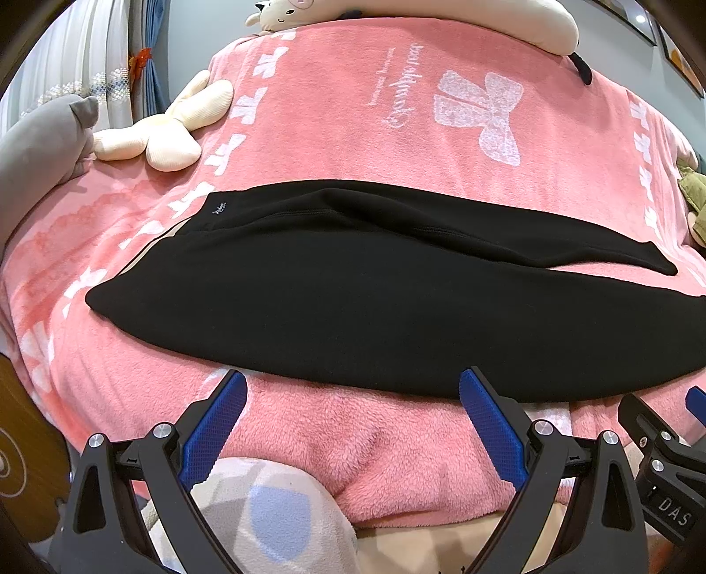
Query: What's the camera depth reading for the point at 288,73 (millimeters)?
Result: About 504mm
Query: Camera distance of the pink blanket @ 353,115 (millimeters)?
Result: About 492mm
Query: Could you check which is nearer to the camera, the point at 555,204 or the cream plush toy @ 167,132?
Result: The point at 555,204
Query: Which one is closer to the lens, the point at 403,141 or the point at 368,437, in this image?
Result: The point at 368,437
